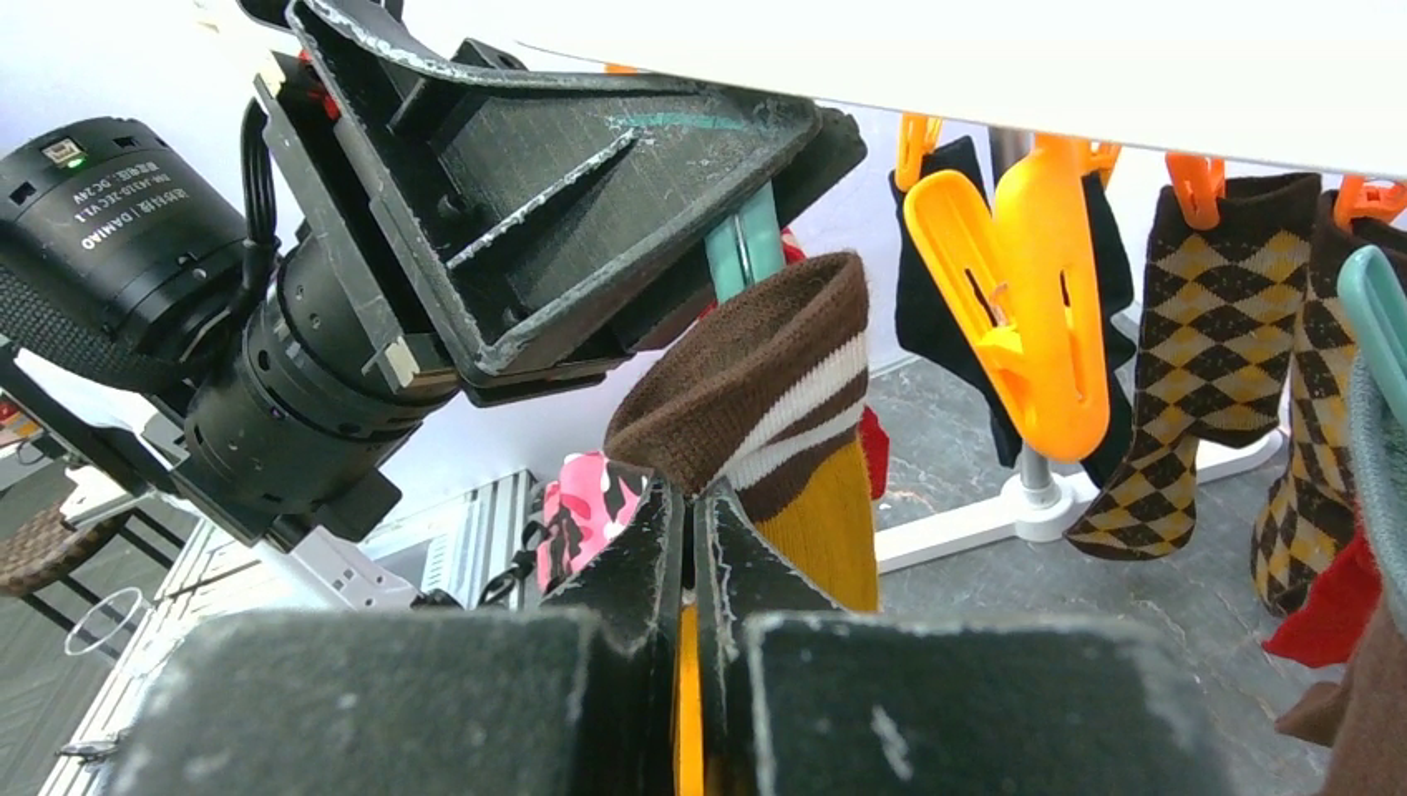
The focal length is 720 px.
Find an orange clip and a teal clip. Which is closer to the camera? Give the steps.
Orange clip: pixel (1203, 189), depth: about 33.3 cm
Teal clip: pixel (745, 239), depth: about 13.8 cm
Depths: 13.8 < 33.3
Closer to the camera: teal clip
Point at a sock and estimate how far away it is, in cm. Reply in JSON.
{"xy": [1223, 277], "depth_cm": 36.2}
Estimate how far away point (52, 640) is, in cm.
265.6
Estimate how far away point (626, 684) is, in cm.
4.5
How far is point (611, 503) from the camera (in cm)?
76.2
